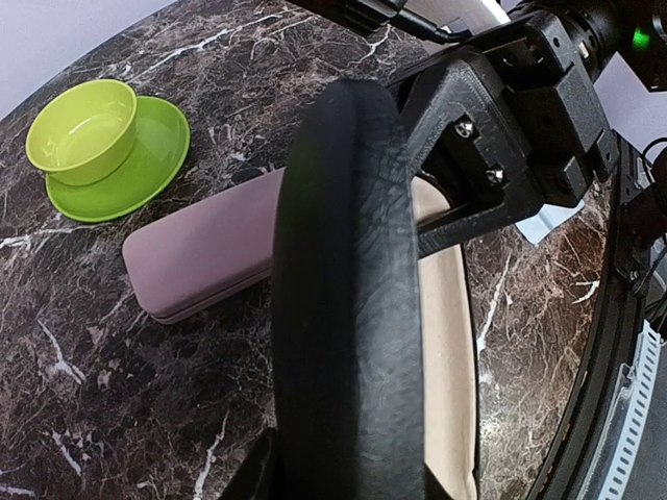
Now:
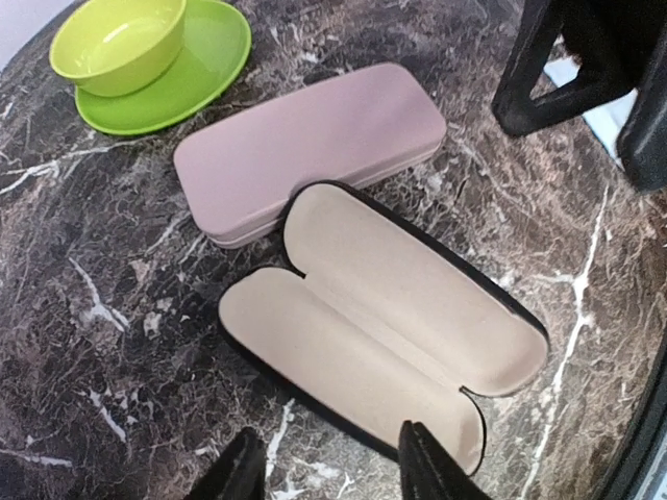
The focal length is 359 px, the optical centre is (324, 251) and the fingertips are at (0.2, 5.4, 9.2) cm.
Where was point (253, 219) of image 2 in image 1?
[181, 300]
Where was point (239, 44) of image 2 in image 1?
[179, 145]
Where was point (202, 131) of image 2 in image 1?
[145, 227]
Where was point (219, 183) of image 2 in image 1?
[155, 271]
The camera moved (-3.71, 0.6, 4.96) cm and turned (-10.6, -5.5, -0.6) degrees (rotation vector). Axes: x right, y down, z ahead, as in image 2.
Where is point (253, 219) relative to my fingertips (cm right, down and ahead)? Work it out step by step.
Same point in image 1: (181, 300)
Lens distortion: too large to triangulate
Depth ≈ 18.8 cm
Right of the camera = (x − centre x) × depth ÷ focal length = (253 − 324) × 18.8 ÷ 359 = -3.7 cm
Down from the camera = (y − centre y) × depth ÷ focal length = (219 − 251) × 18.8 ÷ 359 = -1.7 cm
From the fingertips = (right, down, depth) − fingertips = (-3.7, -1.7, 18.8) − (0.2, 5.4, 9.2) = (-3.9, -7.1, 9.6) cm
Is that point where the fingertips would close? no
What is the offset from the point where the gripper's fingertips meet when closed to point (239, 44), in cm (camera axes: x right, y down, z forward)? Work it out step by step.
Same point in image 1: (179, 145)
Lens distortion: too large to triangulate
Depth ≈ 23.4 cm
Right of the camera ≈ -6.4 cm
Down from the camera ≈ -15.6 cm
From the fingertips = (right, down, depth) − fingertips = (-6.4, -15.6, 23.4) − (0.2, 5.4, 9.2) = (-6.6, -21.0, 14.2) cm
Is that point where the fingertips would close? no
